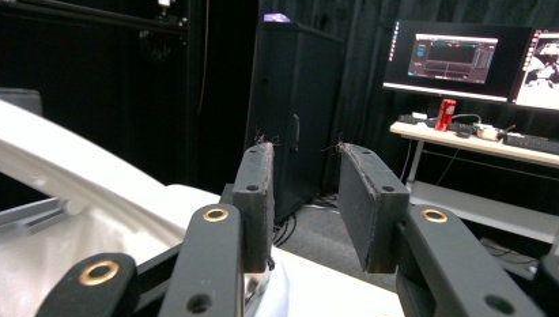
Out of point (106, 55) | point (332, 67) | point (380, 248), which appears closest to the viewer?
point (380, 248)

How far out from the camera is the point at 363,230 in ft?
0.270

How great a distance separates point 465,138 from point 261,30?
1.063 m

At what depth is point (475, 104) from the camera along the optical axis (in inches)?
61.17

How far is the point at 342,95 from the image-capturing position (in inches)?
80.11

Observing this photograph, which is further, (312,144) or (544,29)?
(312,144)

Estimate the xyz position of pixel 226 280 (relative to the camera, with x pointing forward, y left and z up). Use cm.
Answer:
(5.1, 0.9, -2.1)

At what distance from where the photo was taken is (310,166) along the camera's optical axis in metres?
1.953

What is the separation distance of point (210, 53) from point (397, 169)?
1336 millimetres

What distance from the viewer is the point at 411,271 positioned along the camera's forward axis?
0.069 meters

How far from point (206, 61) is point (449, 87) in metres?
1.256

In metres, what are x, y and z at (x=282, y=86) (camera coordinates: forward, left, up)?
(1.497, -0.014, 0.364)

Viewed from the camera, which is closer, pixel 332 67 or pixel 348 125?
pixel 332 67

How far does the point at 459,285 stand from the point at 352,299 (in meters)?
0.475

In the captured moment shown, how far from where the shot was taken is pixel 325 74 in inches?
69.77

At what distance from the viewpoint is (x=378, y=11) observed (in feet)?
5.947

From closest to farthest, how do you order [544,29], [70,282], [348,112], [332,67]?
[70,282]
[544,29]
[332,67]
[348,112]

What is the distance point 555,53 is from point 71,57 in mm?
1946

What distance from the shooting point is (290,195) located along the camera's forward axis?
1.783 metres

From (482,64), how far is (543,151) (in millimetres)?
527

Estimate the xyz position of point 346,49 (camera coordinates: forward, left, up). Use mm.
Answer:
(1954, -443, 722)

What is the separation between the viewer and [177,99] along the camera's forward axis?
143.5 cm
